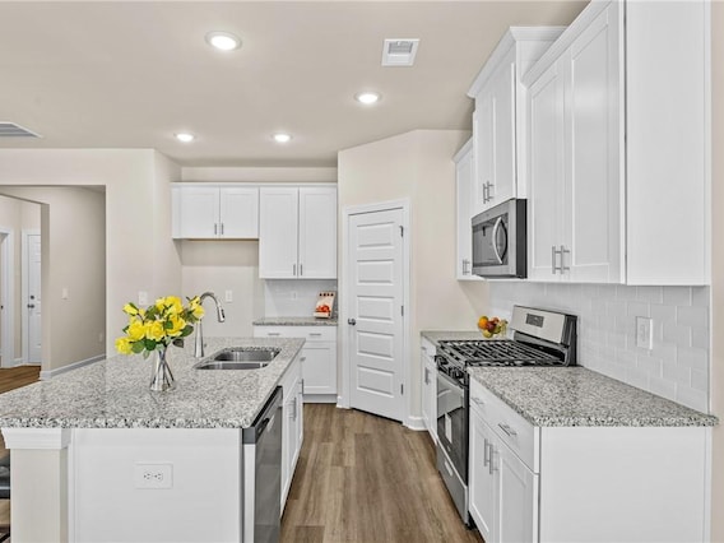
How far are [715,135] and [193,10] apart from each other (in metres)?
2.26

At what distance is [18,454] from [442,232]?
134 inches

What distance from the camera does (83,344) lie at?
670cm

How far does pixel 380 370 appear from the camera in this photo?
453cm

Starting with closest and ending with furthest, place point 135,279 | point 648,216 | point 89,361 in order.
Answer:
1. point 648,216
2. point 135,279
3. point 89,361

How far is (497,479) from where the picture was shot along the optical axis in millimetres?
2042

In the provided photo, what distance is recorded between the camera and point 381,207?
4.51 meters

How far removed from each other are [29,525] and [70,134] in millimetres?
3779

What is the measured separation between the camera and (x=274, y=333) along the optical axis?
5057 millimetres

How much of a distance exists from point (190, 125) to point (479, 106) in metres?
2.49

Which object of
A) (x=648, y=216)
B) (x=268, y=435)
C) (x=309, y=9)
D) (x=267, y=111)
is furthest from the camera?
(x=267, y=111)

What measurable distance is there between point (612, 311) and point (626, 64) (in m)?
1.10

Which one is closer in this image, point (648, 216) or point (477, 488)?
point (648, 216)

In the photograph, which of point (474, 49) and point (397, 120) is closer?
point (474, 49)

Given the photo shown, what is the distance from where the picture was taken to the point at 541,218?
7.48ft

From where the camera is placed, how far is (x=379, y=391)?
454cm

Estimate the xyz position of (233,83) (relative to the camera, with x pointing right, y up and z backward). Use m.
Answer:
(-0.87, 1.27, -3.22)

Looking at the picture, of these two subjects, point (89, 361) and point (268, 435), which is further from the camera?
point (89, 361)

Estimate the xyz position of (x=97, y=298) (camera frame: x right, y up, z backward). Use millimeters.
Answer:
(-3887, -402, -6985)

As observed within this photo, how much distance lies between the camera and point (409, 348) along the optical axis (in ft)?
14.0

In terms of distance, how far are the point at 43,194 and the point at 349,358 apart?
4.44 m

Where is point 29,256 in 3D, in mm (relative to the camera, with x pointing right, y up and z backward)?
(-5096, 225, -7285)

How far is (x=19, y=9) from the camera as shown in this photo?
2.29 m
